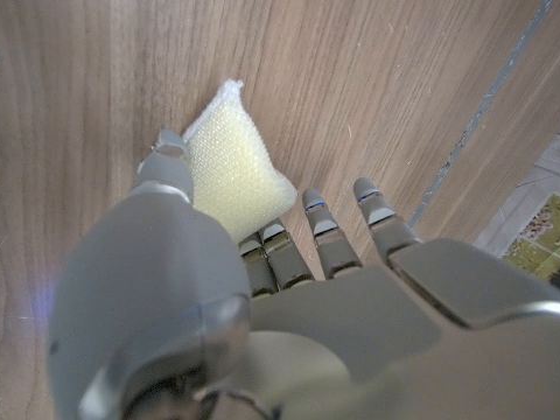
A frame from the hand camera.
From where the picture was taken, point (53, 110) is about 4.5 inches away.
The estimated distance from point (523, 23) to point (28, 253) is 17.4 inches.
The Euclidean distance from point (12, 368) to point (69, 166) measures 6.2 inches.
